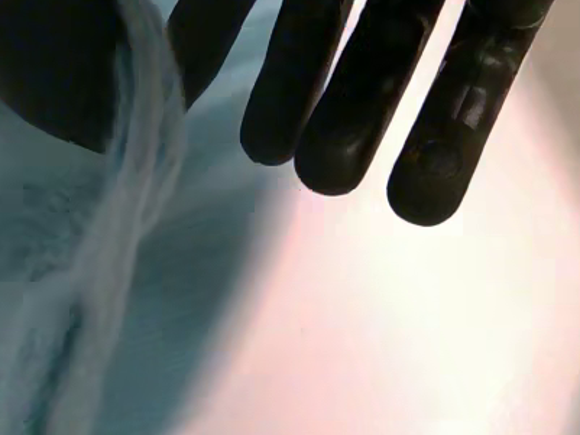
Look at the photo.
Input: What is the true 3D distance from the spot at x=540, y=363 to the spot at x=515, y=340?
A: 3.6 cm
B: 7.1 cm
Output: A: 3.6 cm
Input: What is the true 3D distance from the spot at x=550, y=309 to the spot at x=551, y=392?
A: 12.9 cm
B: 3.8 cm
C: 7.0 cm
D: 23.9 cm
Output: C: 7.0 cm
Input: What is the true 3D distance from the spot at x=537, y=107 to the spot at x=554, y=311?
A: 23.1 cm
B: 43.7 cm
Output: A: 23.1 cm
